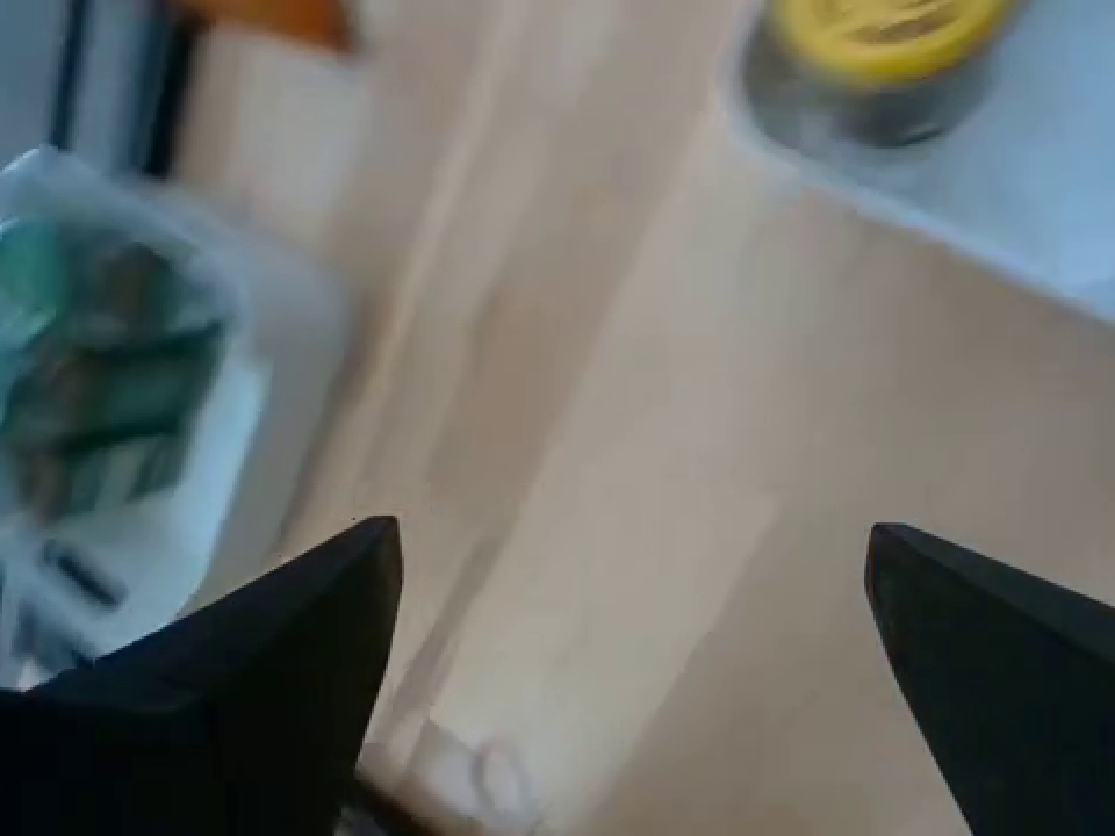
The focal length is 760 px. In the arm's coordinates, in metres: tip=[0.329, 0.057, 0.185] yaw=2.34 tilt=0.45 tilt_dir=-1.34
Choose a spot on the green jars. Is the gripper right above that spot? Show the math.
Green jars: pixel (73, 370)
Where the gripper would land: (772, 416)
Offset right in the picture ≈ -0.262 m
Offset up in the picture ≈ 0.018 m
Picture right, in the arm's axes = (cos(yaw), sin(yaw)) = (cos(2.34), sin(2.34)) = (-0.696, 0.718)
Picture up, in the arm's axes = (-sin(yaw), cos(yaw)) = (-0.718, -0.696)
Move = offset right × picture right + offset up × picture up = -0.262 × (-0.696, 0.718) + 0.018 × (-0.718, -0.696) = (0.169, -0.201) m
Target = tip + move = (0.329, 0.057) + (0.169, -0.201) = (0.498, -0.144) m
Distance to move = √(0.169² + (-0.201)²) = 0.263 m
Lined up (within 0.02 m)? 0.263 ≥ 0.02, so no
